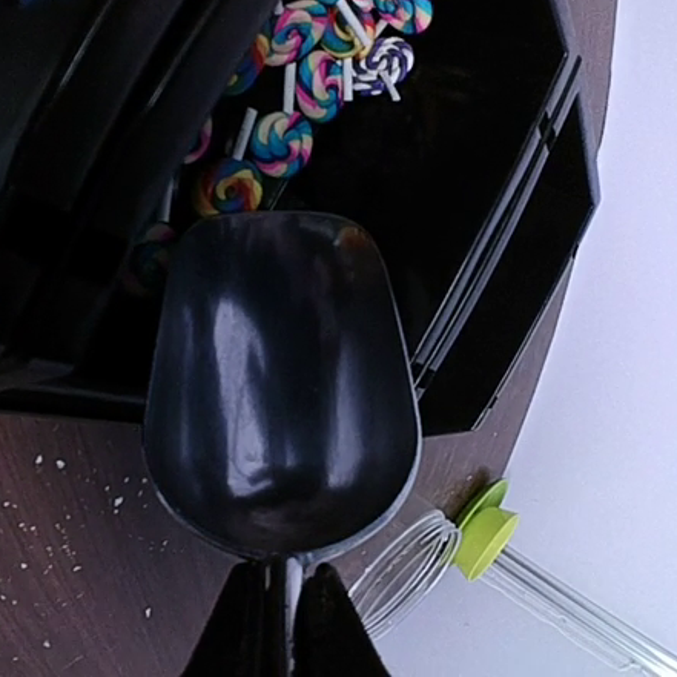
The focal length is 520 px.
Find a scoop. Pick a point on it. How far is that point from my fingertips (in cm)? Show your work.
Where the fingertips would meet: pixel (285, 583), depth: about 9.2 cm
Scoop: pixel (280, 432), depth: about 10.6 cm
Ahead = object depth - fingertip depth = 10.6 - 9.2 = 1.4 cm
Right of the fingertips: about -0.1 cm
Down from the fingertips: about -2.8 cm
Straight-line distance = sqrt(ahead^2 + right^2 + down^2) = sqrt(1.4^2 + (-0.1)^2 + (-2.8)^2) = 3.1 cm
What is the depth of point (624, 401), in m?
0.518
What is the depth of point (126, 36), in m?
0.052
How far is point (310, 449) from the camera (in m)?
0.105
